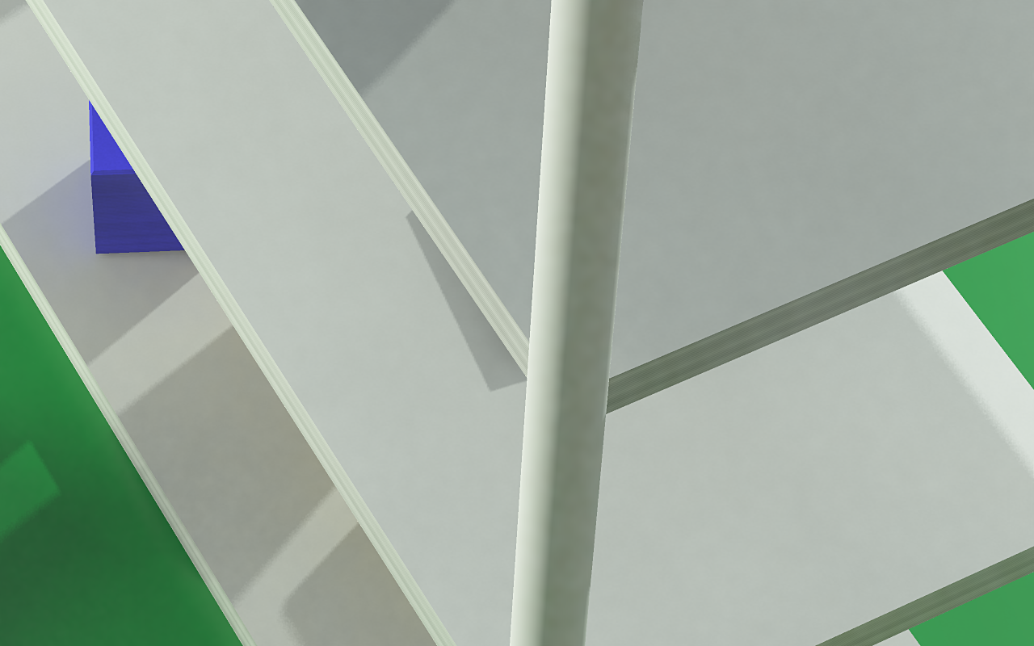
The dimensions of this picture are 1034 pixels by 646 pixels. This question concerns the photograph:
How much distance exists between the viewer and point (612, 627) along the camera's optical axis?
97.7 centimetres

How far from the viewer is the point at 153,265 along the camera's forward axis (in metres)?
1.216

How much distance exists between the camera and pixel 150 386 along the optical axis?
46.84 inches

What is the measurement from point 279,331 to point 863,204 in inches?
7.89

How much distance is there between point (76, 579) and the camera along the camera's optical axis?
3.818ft

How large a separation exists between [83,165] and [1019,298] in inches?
10.79

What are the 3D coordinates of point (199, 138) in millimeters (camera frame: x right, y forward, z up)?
(-79, 1062, 46)

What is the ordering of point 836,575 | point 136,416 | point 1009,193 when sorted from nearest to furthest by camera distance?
point 1009,193, point 836,575, point 136,416

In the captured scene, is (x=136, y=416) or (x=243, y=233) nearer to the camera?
(x=243, y=233)

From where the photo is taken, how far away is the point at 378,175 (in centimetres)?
105.7

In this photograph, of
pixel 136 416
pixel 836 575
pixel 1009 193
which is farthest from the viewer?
pixel 136 416

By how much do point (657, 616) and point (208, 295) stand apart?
0.887ft

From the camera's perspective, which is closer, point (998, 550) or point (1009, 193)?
point (1009, 193)

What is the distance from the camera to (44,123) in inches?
49.08

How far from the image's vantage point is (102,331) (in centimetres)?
120.1

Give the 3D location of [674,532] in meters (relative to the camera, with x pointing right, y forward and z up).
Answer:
(0.037, 0.994, -0.049)

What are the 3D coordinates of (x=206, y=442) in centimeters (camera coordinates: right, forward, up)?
(-8.6, 117.9, -3.3)

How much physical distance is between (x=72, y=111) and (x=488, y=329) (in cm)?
26.1

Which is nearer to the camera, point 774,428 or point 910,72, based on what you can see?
point 910,72

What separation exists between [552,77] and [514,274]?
0.346 feet

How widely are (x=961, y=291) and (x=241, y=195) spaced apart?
10.68 inches

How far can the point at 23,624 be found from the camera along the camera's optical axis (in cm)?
115.4

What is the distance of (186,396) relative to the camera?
1188 mm
